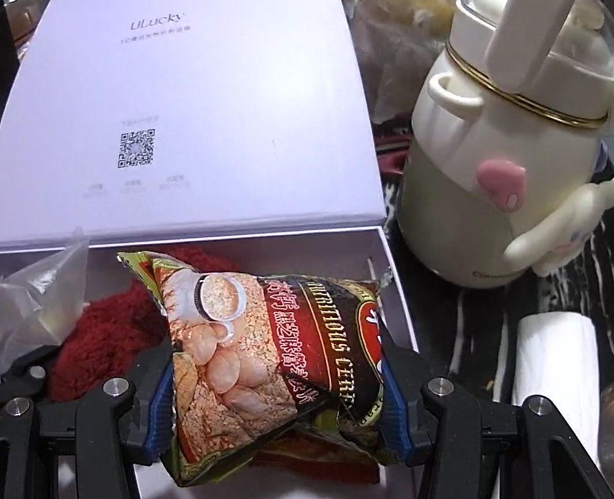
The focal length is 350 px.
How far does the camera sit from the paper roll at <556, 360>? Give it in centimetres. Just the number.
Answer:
14
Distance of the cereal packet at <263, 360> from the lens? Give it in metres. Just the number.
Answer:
0.09
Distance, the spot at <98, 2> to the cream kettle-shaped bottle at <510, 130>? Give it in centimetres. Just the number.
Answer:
26
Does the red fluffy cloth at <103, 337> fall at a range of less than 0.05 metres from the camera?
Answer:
No
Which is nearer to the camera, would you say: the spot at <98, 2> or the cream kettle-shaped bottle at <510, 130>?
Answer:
cream kettle-shaped bottle at <510, 130>
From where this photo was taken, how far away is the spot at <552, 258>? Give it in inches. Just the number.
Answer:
5
